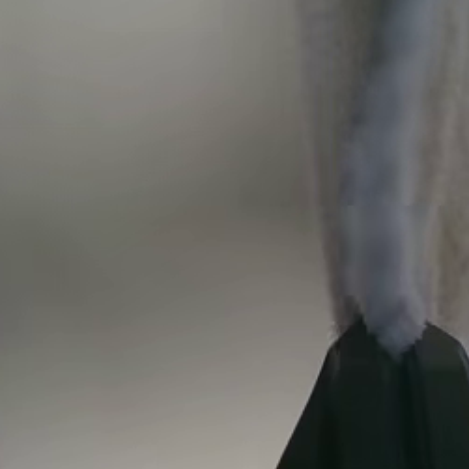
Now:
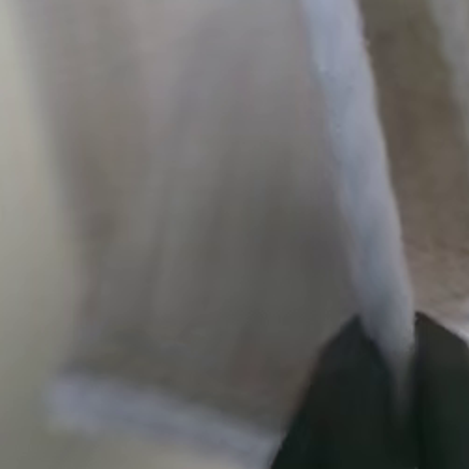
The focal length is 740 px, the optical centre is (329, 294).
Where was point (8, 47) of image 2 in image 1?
out of view
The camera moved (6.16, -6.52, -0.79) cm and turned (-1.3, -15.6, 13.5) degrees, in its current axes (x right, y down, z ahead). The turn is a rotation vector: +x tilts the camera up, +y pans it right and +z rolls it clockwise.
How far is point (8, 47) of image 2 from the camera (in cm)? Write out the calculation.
Same point in image 1: out of view, so can't triangulate
Depth by eye: about 19.3 cm
